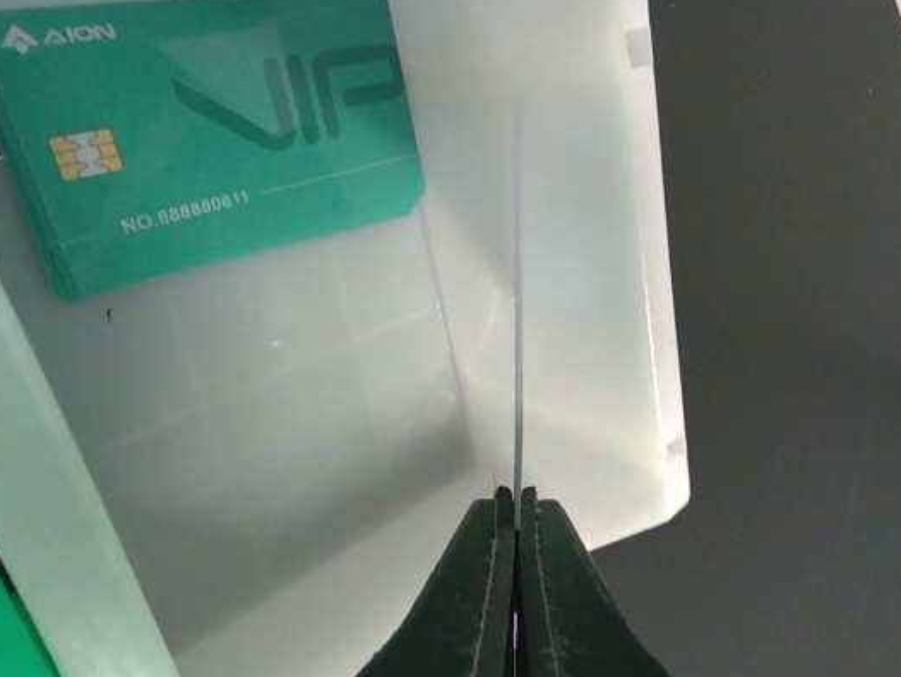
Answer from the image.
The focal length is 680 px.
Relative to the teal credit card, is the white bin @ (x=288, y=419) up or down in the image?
Down
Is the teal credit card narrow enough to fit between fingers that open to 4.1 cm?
No
